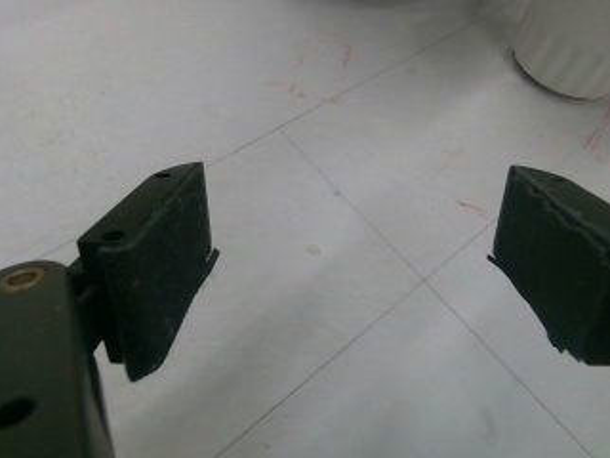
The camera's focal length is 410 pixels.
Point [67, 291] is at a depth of 3 inches.
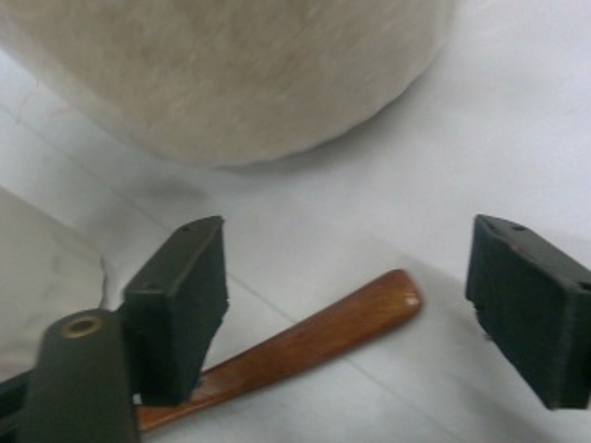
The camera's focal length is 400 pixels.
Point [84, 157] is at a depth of 8 inches.
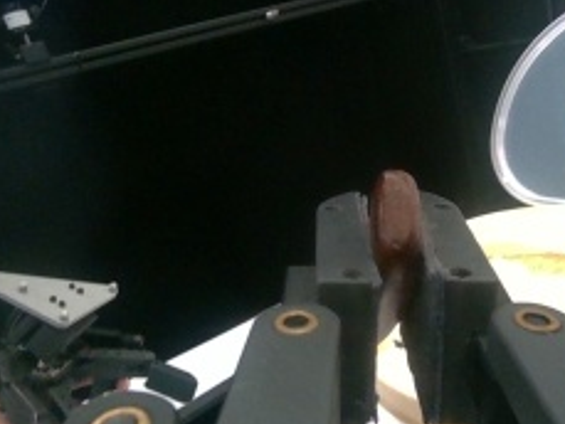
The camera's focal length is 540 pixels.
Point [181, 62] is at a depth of 48 inches.
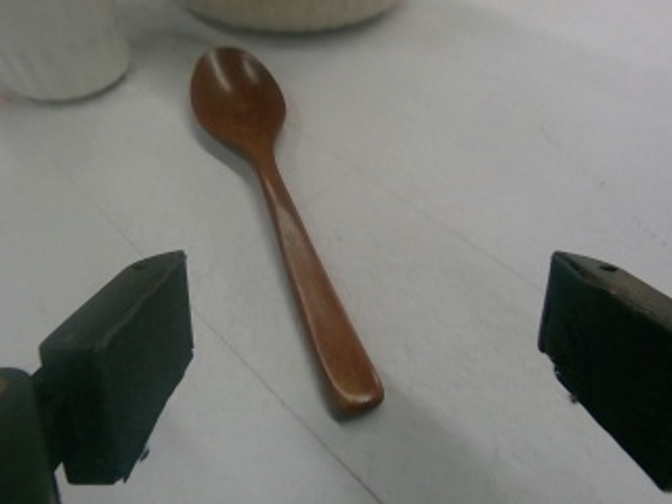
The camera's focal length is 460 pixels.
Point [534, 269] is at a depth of 7 inches.
